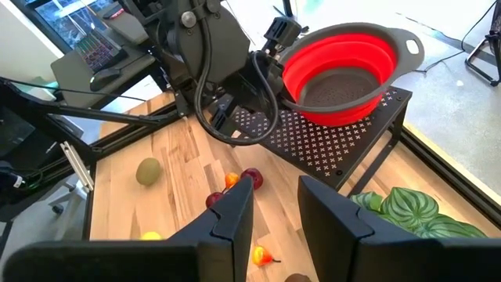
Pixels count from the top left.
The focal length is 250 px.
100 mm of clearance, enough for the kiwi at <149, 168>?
yes

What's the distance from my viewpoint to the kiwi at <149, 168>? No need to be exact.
~632 mm

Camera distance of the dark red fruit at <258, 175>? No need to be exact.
~529 mm

